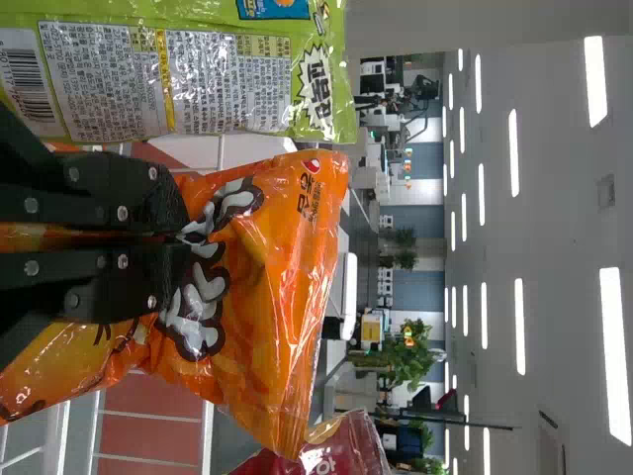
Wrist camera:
Measured from the camera, the spot at pixel (82,54) is seven inches away.
The spot at pixel (89,73) lies at roughly seven inches from the camera.
The Euclidean distance from the spot at pixel (139,66) to the spot at pixel (82,54) measures one inch.
The Euclidean distance from the spot at pixel (89,73) to the spot at pixel (316,61) measures five inches.
The depth of the spot at pixel (316,61) is nine inches.
